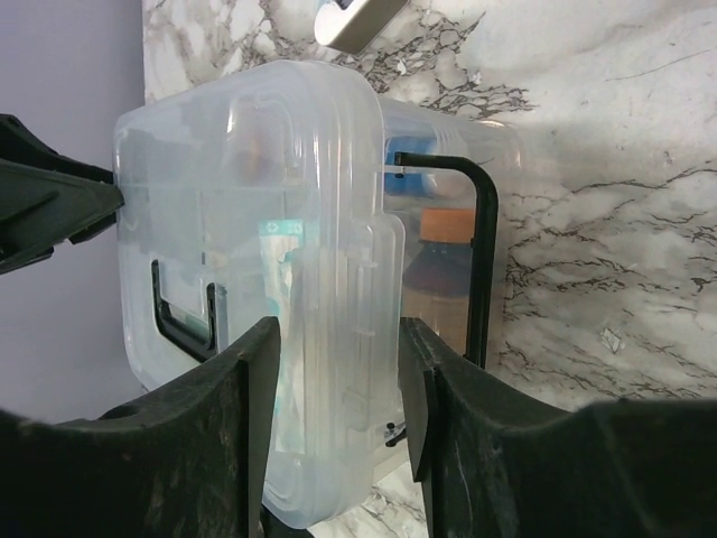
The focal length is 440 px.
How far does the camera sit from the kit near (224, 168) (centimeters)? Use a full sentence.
From the viewpoint of this photo, the kit near (224, 168) is 17.1 centimeters away.

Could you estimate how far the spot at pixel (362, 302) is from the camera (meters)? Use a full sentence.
From the viewpoint of this photo, the spot at pixel (362, 302) is 0.136 meters away.

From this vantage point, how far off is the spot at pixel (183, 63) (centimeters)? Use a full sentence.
The camera is separated from the spot at pixel (183, 63) by 48.7 centimeters.

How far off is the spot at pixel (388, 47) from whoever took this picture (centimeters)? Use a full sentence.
In this image, the depth of the spot at pixel (388, 47) is roughly 27.3 centimeters.

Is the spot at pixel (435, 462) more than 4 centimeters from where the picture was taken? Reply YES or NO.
YES

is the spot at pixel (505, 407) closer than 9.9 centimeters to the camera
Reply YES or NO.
YES

